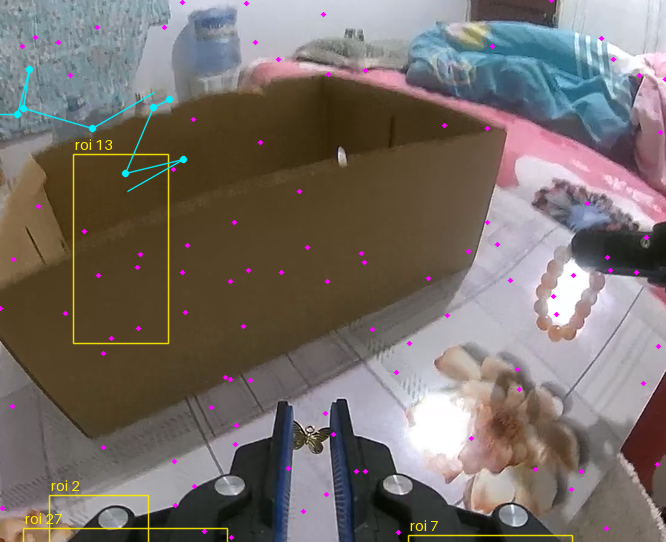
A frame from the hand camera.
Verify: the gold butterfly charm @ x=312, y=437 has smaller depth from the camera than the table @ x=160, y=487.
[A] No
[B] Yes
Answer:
[B] Yes
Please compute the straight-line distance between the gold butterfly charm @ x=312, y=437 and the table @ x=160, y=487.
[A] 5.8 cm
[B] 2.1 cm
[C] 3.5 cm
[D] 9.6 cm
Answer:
[D] 9.6 cm
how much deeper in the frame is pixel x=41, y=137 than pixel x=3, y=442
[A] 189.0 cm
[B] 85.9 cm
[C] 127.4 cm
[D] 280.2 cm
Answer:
[C] 127.4 cm
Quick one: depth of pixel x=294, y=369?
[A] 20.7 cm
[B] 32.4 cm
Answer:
[A] 20.7 cm
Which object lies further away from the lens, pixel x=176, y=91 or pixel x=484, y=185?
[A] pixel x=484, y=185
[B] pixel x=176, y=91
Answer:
[B] pixel x=176, y=91
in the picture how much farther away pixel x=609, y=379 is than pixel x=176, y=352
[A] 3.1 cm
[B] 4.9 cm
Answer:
[A] 3.1 cm
